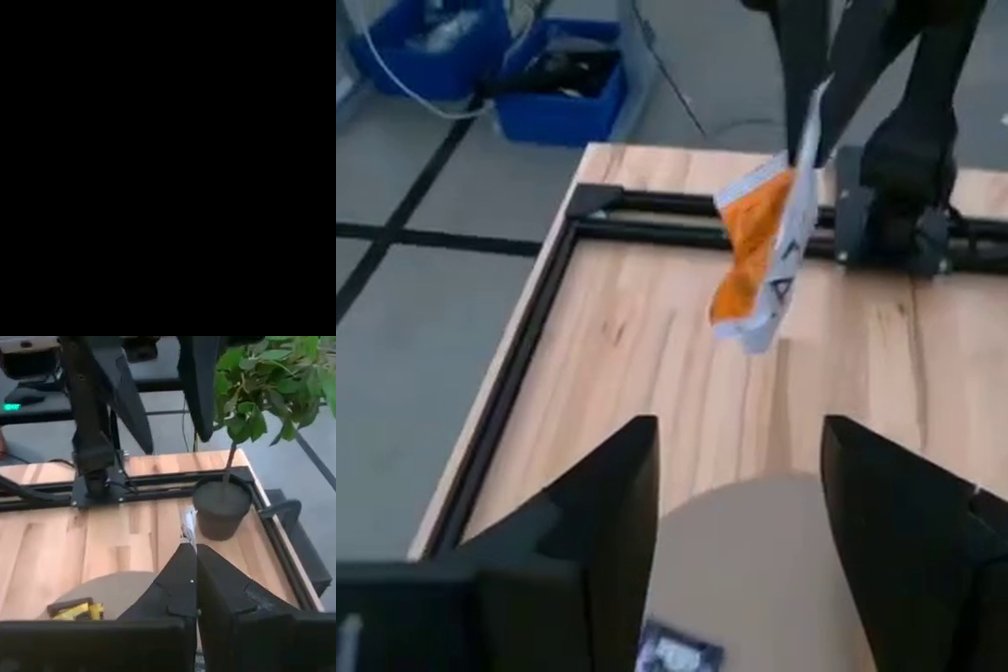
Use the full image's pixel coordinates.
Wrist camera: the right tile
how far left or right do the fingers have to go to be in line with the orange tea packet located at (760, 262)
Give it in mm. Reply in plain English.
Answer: Roughly 10 mm to the right for the orange tea packet located at (760, 262).
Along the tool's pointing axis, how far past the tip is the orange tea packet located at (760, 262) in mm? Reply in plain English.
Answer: Still 71 mm.
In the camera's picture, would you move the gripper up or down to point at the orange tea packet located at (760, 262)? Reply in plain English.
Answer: Up, in the camera frame.
